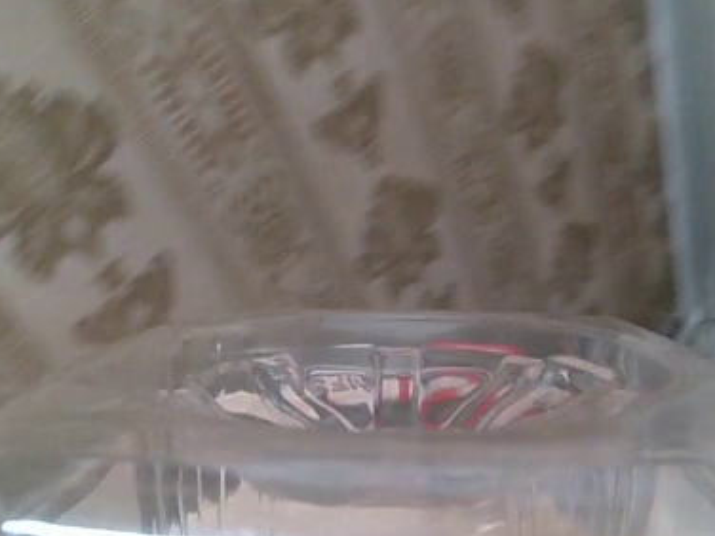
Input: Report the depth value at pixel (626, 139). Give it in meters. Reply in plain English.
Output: Pixel (626, 139) is at a depth of 0.565 metres.
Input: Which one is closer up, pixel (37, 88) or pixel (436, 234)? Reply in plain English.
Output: Of pixel (37, 88) and pixel (436, 234), nearest the camera position is pixel (37, 88).
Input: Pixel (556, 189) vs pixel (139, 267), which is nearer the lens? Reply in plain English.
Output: Comparing pixel (556, 189) with pixel (139, 267), the nearer to the camera is pixel (139, 267).
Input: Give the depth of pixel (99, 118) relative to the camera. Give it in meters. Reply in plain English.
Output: The depth of pixel (99, 118) is 0.273 metres.
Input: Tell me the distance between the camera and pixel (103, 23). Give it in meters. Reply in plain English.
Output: The picture puts pixel (103, 23) at a depth of 0.268 metres.
